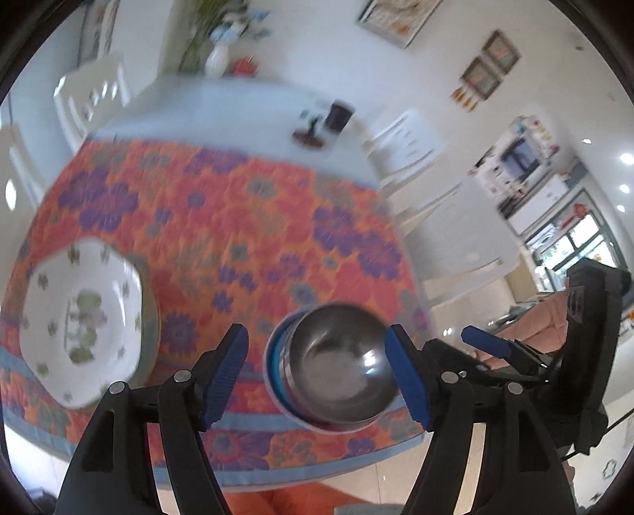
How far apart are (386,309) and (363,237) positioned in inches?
5.85

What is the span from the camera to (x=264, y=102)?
2.195ft

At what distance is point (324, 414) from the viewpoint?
0.180 meters

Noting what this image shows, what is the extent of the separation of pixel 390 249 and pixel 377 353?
11.18 inches

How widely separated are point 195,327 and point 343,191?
40.4 centimetres

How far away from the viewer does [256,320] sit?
298 millimetres

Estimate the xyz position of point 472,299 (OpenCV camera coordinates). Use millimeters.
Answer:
(1504, 335, 1953)

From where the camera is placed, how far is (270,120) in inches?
23.99

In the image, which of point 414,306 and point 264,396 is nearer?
point 264,396

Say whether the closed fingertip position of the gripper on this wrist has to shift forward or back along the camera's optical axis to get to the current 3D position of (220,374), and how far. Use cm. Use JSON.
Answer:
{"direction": "back", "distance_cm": 4.7}

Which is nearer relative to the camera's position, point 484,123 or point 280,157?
point 280,157

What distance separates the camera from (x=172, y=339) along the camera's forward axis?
0.241 m

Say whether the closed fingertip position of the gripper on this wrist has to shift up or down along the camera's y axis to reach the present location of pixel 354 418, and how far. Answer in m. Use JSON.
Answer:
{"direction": "down", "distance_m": 0.099}

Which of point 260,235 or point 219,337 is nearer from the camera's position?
point 219,337

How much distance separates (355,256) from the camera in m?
0.425

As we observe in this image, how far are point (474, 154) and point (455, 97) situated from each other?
1.653 ft

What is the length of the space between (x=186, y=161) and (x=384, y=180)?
2.511 feet

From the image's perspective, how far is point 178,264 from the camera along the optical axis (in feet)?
0.956

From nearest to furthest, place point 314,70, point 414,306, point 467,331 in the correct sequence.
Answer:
point 467,331
point 414,306
point 314,70

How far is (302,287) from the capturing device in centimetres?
35.1

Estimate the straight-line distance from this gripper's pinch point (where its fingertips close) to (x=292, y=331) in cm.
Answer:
8.6

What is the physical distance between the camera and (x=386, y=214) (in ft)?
1.756

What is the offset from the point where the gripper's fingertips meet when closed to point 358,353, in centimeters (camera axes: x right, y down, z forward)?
(4.7, 5.9, 11.3)

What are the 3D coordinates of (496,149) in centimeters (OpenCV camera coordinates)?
(286.1, -180.5, 270.7)

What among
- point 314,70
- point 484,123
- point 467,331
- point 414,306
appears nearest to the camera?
point 467,331

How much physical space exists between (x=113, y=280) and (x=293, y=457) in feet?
0.967

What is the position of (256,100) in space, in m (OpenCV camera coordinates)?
(-0.192, -0.544, 0.661)
